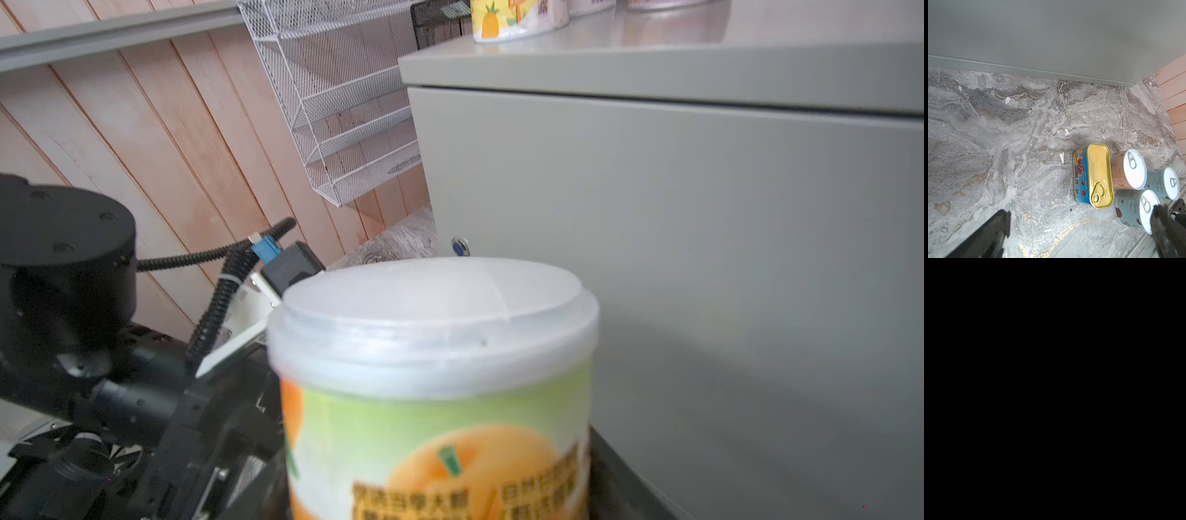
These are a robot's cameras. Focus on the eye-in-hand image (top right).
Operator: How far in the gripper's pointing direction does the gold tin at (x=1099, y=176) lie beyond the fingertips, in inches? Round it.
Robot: The gold tin at (x=1099, y=176): 5 in.
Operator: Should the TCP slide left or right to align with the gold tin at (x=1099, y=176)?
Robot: I'd say right.
